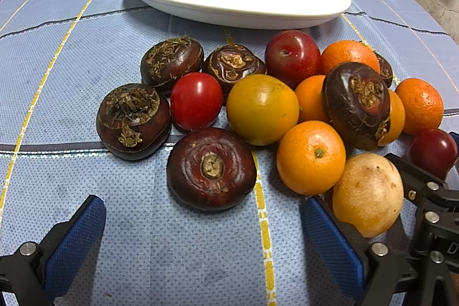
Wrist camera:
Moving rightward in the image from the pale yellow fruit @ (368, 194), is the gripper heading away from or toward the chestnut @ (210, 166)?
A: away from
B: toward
A: away from
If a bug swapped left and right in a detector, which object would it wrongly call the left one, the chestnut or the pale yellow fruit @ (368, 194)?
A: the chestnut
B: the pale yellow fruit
B: the pale yellow fruit
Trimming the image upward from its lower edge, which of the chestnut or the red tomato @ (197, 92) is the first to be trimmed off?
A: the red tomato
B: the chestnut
B: the chestnut
